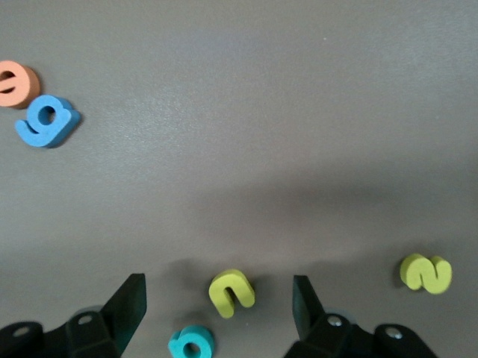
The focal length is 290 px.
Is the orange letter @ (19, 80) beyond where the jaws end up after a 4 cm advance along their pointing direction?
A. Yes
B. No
B.
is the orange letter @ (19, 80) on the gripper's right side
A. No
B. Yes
A.
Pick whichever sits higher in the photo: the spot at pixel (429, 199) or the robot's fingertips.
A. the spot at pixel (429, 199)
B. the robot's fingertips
A.
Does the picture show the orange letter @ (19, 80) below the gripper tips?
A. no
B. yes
A.
